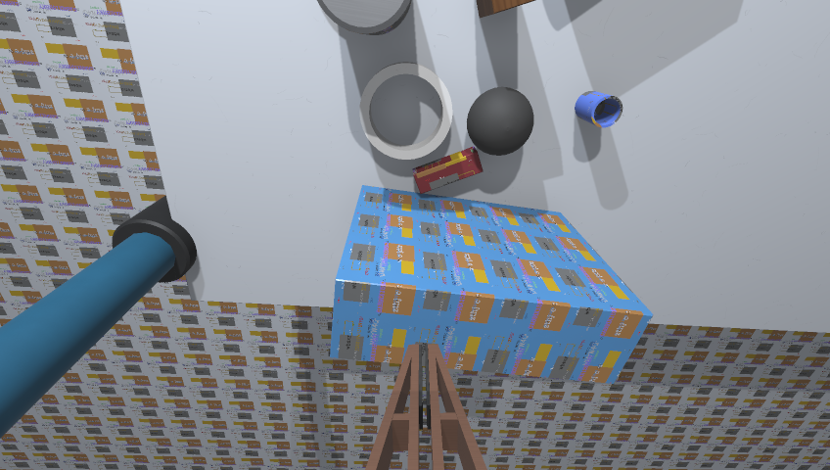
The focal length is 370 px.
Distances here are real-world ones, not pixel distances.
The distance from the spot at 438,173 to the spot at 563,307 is 7.8 inches.
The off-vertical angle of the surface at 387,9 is 90 degrees.
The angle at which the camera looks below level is 62 degrees.
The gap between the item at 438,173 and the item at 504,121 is 0.2 inches.
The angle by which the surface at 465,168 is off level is 0 degrees.
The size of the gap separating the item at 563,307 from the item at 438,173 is 0.3 inches.
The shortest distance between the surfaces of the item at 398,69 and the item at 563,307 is 1.7 inches.
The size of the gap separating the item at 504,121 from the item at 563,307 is 2.6 inches.
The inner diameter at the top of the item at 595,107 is 1.0 inches.
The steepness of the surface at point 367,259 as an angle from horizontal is 90 degrees.
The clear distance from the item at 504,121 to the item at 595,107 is 2.2 inches.
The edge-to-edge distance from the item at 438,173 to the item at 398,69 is 0.6 inches.
